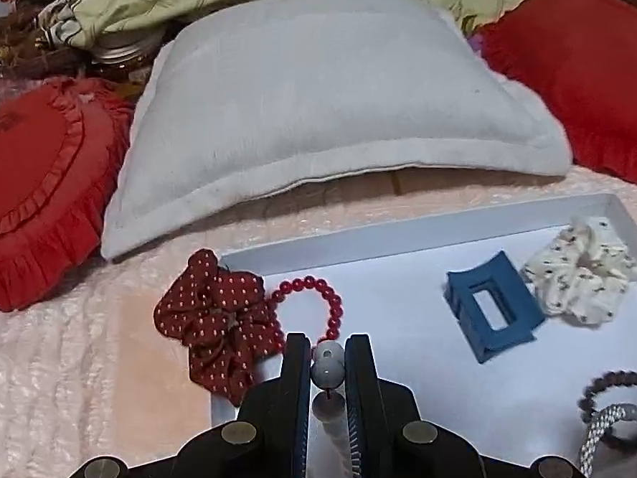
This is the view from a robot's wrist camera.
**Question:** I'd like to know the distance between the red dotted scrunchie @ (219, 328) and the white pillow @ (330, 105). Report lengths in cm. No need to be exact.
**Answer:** 19 centimetres

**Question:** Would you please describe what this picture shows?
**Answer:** A black gripper is held over a shallow white container of hair accessories and beaded bracelets, with a pale pillow and red ruffled cushions behind it.

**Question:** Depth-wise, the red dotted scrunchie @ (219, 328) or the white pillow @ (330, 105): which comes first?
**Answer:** the red dotted scrunchie

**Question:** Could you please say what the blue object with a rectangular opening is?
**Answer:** A hair claw clip

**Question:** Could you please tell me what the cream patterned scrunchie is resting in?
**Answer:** The cream patterned scrunchie is in a shallow white tray.

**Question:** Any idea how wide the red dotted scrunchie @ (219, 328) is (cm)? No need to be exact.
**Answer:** 8 centimetres

